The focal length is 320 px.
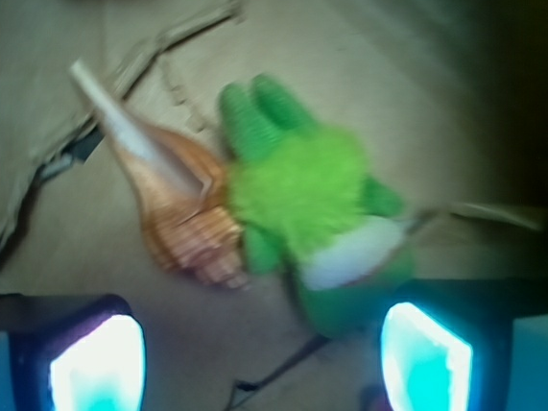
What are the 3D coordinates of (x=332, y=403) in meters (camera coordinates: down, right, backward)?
(0.074, 0.022, -0.117)

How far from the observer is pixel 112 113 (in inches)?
3.64

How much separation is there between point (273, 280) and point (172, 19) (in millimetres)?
100

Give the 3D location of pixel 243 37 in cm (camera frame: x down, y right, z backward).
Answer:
(-6.1, -1.1, -11.2)

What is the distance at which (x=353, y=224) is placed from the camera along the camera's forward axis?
0.09 meters

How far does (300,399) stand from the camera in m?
0.12

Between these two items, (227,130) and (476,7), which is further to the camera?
(476,7)

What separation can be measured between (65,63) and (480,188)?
0.16 meters

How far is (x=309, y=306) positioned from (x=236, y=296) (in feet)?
0.10

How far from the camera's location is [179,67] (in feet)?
0.35

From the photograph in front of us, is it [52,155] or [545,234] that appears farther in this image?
[545,234]

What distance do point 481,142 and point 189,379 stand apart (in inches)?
5.63

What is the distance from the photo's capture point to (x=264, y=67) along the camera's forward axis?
0.11 m

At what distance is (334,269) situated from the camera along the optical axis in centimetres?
8.8

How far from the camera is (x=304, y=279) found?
0.299ft

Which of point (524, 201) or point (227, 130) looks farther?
point (524, 201)

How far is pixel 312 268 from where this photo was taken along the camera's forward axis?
0.293 feet

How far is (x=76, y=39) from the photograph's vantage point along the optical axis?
3.94 inches

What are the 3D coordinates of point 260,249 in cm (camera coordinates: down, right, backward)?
(1.2, -0.4, -9.0)

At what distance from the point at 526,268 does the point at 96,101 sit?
178 mm

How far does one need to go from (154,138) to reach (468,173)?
0.12m
